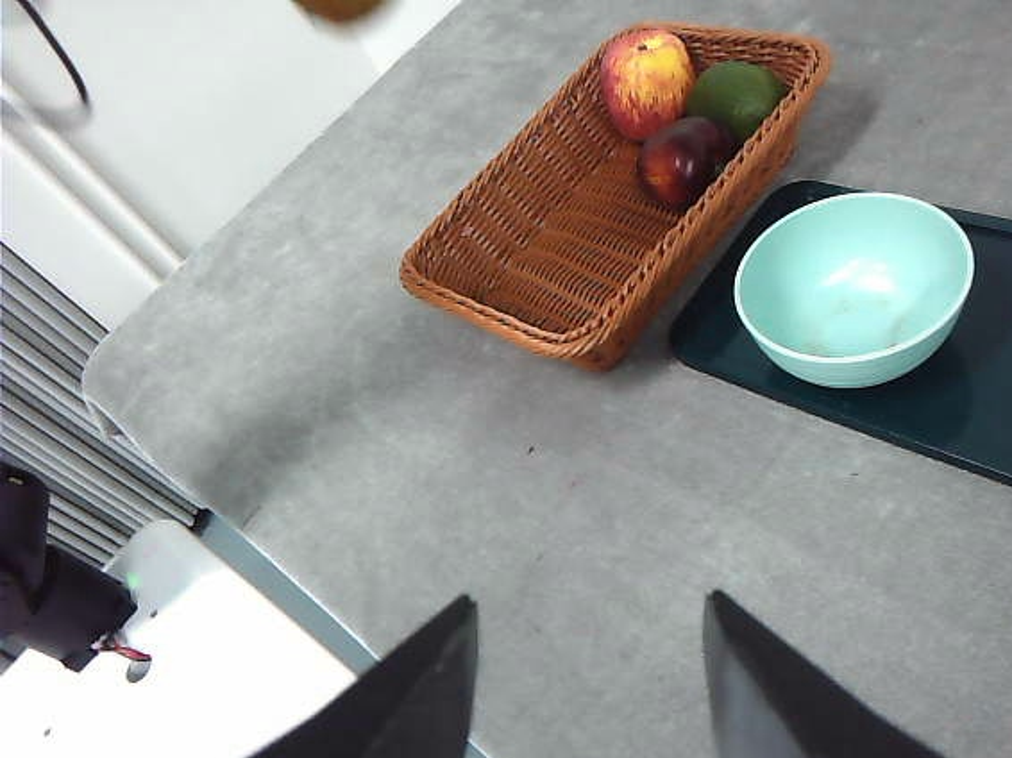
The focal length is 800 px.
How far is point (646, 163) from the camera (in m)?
0.537
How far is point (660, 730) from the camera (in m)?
0.386
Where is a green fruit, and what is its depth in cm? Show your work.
Location: (733, 93)
Opposite edges: (722, 121), (752, 65)
Span in the image = √((752 - 722)² + (121 - 65)²) = 64 px
Physical span ≈ 4.3 cm
Depth = focal length × physical span / span in the image = 800 × 4.3 / 64 = 53.8 cm
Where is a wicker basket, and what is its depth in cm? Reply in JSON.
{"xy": [555, 254], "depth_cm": 59.6}
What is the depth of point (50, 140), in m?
1.144
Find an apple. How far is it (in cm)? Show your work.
Location: (646, 67)
Opposite edges: (602, 97), (692, 67)
Span in the image = √((692 - 602)² + (97 - 67)²) = 95 px
Physical span ≈ 6.7 cm
Depth = focal length × physical span / span in the image = 800 × 6.7 / 95 = 56.4 cm
